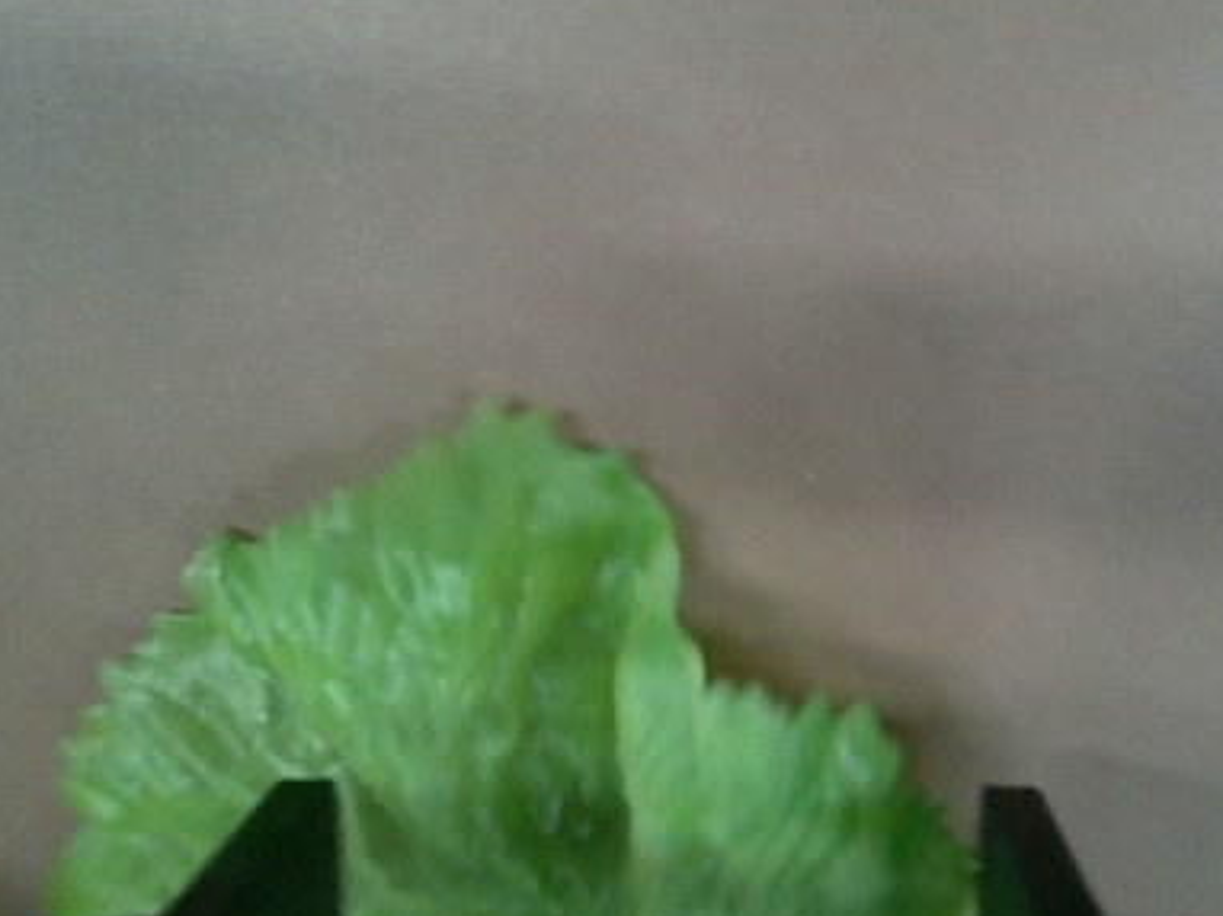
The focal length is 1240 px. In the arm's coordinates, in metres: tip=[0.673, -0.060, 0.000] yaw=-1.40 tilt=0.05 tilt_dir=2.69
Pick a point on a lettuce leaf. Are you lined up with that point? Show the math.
Lettuce leaf: at (661, 901)
Where the gripper would land: (668, 827)
Error right in the picture ~ 0.001 m
Error up in the picture ~ 0.001 m
Picture right, in the arm's axes = (cos(yaw), sin(yaw)) = (cos(-1.40), sin(-1.40)) = (0.170, -0.985)
Picture up, in the arm's axes = (-sin(yaw), cos(yaw)) = (0.985, 0.170)
Move = error right * picture right + error up * picture up = 0.001 * (0.170, -0.985) + 0.001 * (0.985, 0.170) = (0.001, -0.001) m
Target = tip + move = (0.673, -0.060) + (0.001, -0.001) = (0.674, -0.061) m
Distance to move = sqrt(0.001**2 + (-0.001)**2) = 0.001 m
Lined up (within 0.02 m)? 0.001 < 0.02, so yes
